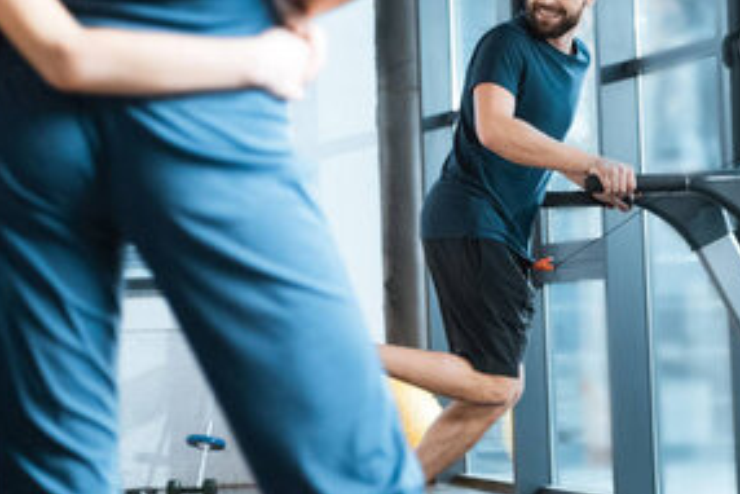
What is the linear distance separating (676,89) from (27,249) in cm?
452

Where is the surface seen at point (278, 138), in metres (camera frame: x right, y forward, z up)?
(-0.07, 1.34, 0.08)

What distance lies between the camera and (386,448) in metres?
1.34

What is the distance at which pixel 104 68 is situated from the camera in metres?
1.26

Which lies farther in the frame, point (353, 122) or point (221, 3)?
point (353, 122)

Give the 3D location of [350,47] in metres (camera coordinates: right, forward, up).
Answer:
(-0.08, 7.63, 0.84)

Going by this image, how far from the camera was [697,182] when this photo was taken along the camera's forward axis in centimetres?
368

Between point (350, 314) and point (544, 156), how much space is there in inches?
102

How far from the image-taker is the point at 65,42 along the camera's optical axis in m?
1.26

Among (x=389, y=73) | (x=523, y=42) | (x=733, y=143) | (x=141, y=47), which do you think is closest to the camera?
(x=141, y=47)

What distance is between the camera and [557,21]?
413 cm

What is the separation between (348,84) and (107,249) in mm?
6342

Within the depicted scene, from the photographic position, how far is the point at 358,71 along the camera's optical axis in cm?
764

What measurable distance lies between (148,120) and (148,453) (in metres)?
6.33

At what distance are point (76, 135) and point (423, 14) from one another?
20.3 ft

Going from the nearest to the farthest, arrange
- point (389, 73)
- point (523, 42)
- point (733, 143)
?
point (523, 42)
point (733, 143)
point (389, 73)

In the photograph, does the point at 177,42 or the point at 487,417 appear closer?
the point at 177,42

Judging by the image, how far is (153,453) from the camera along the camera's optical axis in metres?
7.50

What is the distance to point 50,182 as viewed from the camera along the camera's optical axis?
51.1 inches

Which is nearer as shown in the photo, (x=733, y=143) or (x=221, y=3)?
(x=221, y=3)

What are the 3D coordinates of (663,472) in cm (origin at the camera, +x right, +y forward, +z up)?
(93, 584, -71)

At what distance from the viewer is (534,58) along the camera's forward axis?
411 centimetres

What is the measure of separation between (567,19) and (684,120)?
1.57m
